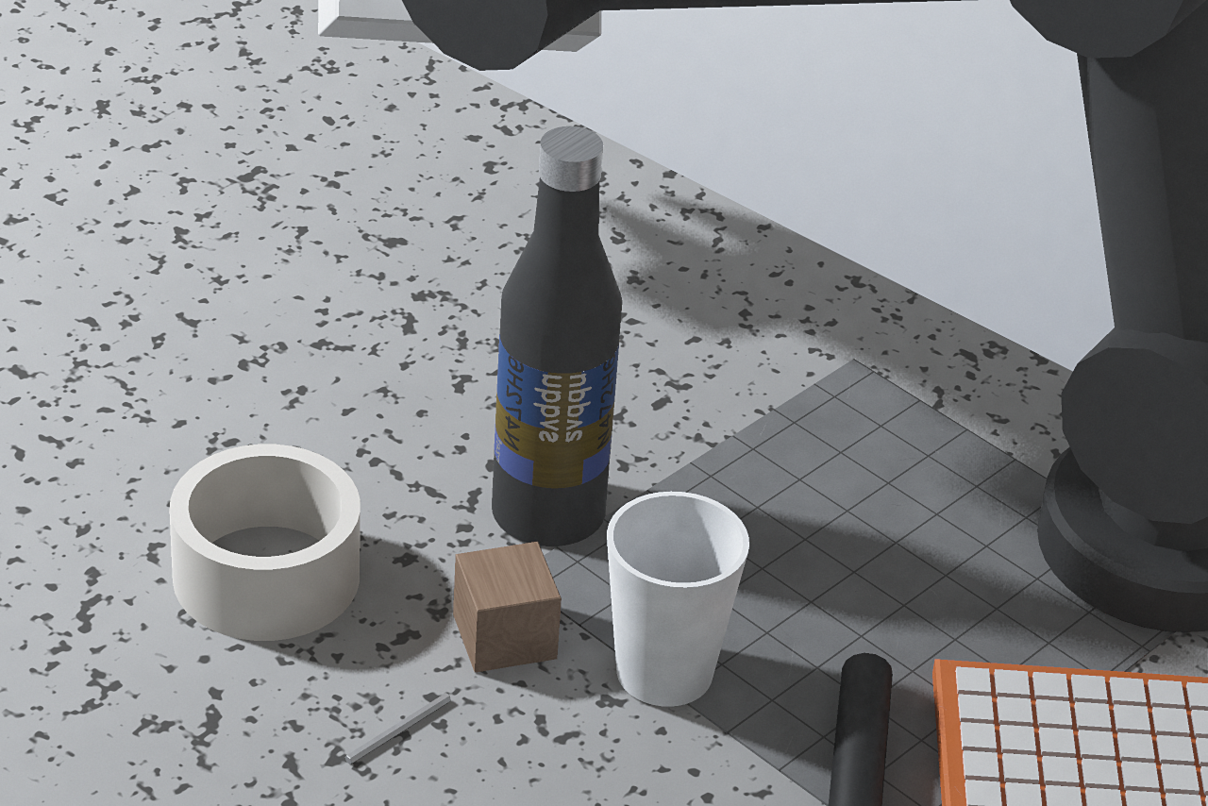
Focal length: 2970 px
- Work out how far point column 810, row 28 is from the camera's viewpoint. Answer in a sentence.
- From the viewpoint of this photo, point column 810, row 28 is 2.00 m away.
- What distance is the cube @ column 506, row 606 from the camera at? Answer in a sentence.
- The cube @ column 506, row 606 lies at roughly 1.44 m from the camera.
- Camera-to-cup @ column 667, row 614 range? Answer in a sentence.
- The distance between the lens and the cup @ column 667, row 614 is 1.40 m.
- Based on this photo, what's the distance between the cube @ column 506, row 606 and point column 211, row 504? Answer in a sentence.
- Taking depth into account, the cube @ column 506, row 606 and point column 211, row 504 are 0.17 m apart.
